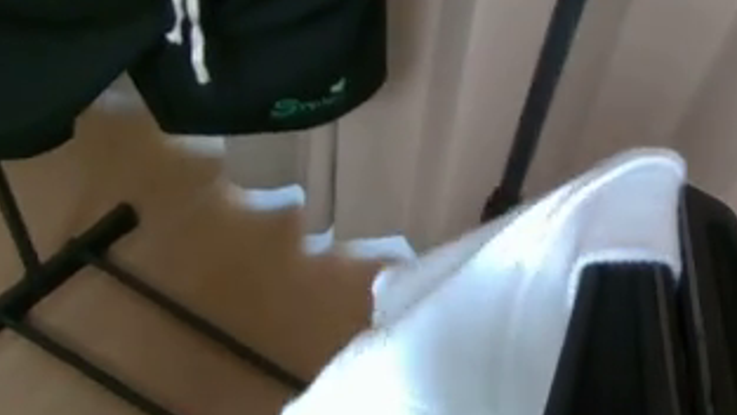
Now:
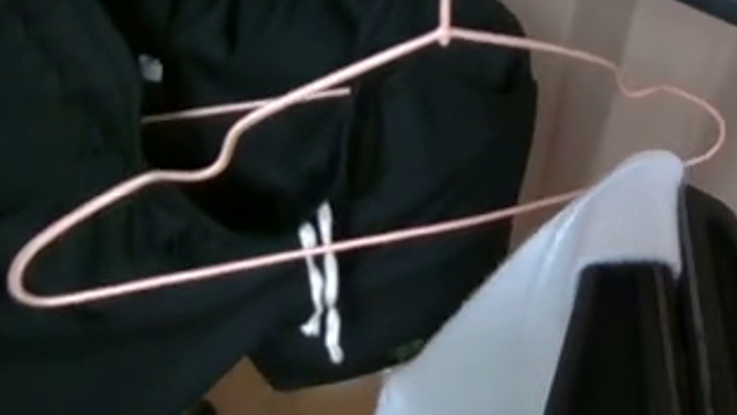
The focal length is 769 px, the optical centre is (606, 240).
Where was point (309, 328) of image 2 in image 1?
[173, 37]
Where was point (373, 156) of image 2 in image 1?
out of view
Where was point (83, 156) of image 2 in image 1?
out of view
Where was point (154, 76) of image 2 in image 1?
out of view
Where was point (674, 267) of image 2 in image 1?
on the gripper
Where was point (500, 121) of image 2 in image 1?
out of view
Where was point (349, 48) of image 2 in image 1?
out of view
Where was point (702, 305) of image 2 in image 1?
on the gripper
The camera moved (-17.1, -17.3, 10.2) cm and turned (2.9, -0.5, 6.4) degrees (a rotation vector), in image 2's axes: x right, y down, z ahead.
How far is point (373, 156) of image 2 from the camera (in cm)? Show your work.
Same point in image 1: out of view, so can't triangulate
Depth by eye ≈ 53.5 cm
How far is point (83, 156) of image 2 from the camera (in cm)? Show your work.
Same point in image 1: out of view, so can't triangulate
Depth by eye ≈ 43.6 cm
